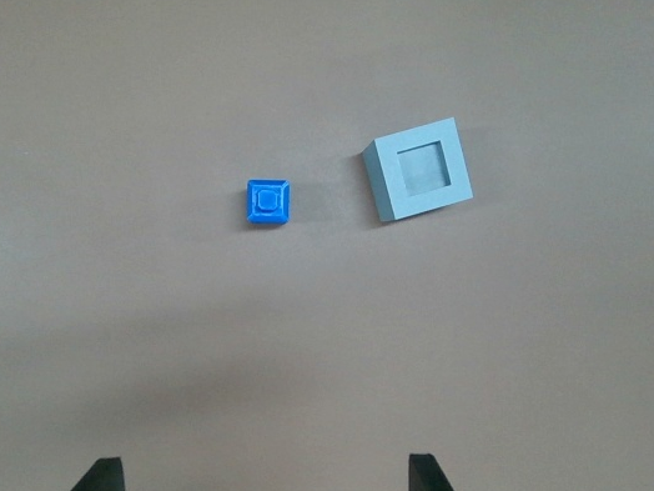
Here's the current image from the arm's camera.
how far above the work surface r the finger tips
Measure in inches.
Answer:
17.9 inches
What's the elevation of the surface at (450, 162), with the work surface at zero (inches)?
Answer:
3.1 inches
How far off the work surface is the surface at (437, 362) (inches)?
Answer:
0.0 inches
